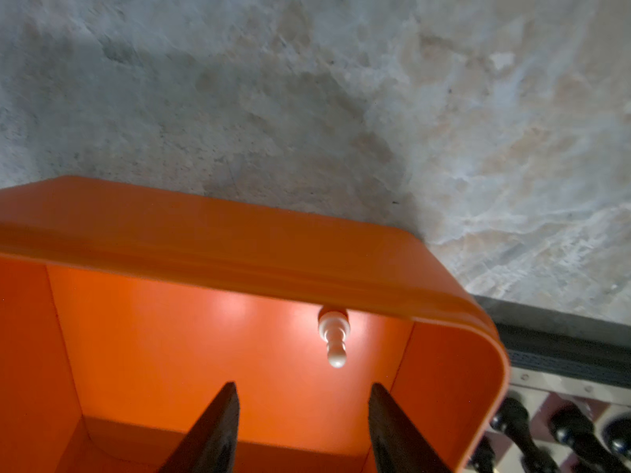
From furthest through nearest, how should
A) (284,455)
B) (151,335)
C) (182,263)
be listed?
(284,455)
(151,335)
(182,263)

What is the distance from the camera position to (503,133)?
0.11 meters

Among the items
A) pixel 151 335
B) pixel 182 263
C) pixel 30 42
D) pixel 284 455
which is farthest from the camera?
pixel 284 455

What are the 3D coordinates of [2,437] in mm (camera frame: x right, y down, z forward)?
(-139, 83, 108)

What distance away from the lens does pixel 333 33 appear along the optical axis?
0.312 ft

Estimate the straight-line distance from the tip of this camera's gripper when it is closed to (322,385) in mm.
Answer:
59

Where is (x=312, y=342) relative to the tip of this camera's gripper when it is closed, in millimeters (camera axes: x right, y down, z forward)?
(4, -2, 44)

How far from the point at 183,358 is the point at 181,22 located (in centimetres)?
14.4

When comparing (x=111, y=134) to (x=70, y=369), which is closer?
(x=111, y=134)

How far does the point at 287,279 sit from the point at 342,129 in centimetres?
6.5

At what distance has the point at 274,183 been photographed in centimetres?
11.3

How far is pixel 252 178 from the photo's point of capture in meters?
0.11

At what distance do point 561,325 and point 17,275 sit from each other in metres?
0.25

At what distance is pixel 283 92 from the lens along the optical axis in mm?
101

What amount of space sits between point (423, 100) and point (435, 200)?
0.04 meters

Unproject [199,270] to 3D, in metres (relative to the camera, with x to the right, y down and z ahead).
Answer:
(-0.029, 0.008, 0.065)

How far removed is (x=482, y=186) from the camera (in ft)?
0.37

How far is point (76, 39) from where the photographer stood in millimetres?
94

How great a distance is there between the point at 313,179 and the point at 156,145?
0.217 feet

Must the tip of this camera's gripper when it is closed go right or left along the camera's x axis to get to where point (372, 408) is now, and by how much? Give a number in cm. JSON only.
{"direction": "right", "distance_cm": 2.5}

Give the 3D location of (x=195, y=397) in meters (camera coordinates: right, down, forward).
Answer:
(-0.071, 0.089, 0.151)

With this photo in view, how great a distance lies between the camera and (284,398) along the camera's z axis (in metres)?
0.15

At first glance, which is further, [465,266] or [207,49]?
[465,266]

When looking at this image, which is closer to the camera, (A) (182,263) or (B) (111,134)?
(A) (182,263)

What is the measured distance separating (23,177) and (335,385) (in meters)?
0.18

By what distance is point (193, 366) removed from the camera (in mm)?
143

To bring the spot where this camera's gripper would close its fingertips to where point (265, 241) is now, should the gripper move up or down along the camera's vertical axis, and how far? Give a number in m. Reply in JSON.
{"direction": "up", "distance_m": 0.051}
